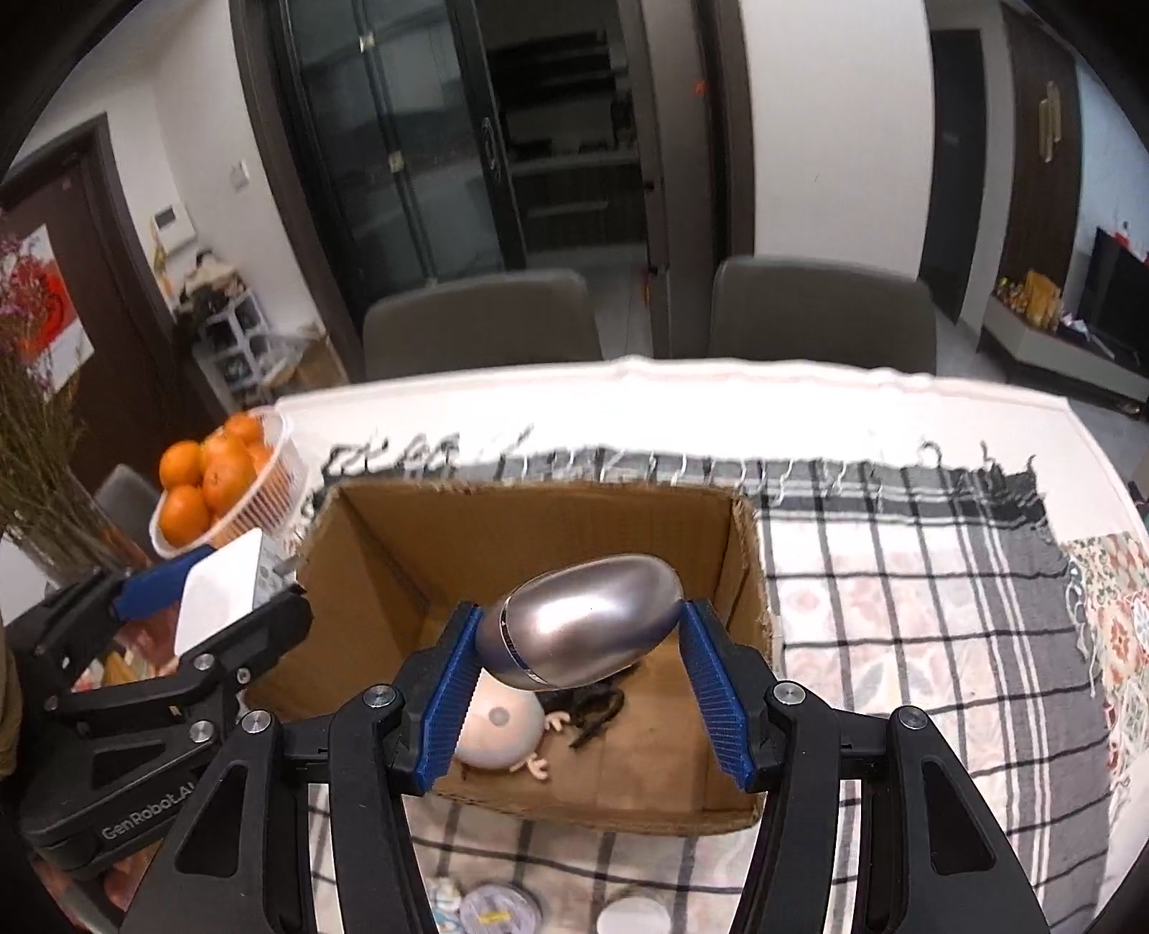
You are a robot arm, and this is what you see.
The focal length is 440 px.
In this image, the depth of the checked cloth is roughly 0.291 meters.
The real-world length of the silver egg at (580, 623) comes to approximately 0.050 meters.
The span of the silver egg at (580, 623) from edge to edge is 0.027 meters.
